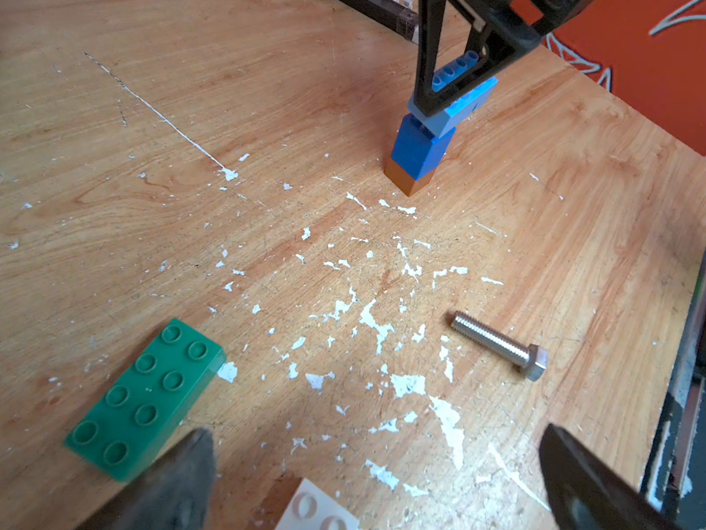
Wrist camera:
Q: Find the distance between the green eight-stud brick at pixel x=118, y=438 and the camera. (in cm) Digits only.
A: 14.8
Q: Where is the green eight-stud brick at pixel x=118, y=438 left-right relative to the gripper fingers, and how far, in cm? Digits only. Positive means left.
A: +11.5
Q: Compute the distance between the fingertips and the grey metal bolt at pixel x=529, y=357. (in cm) Digits only.
A: 16.2
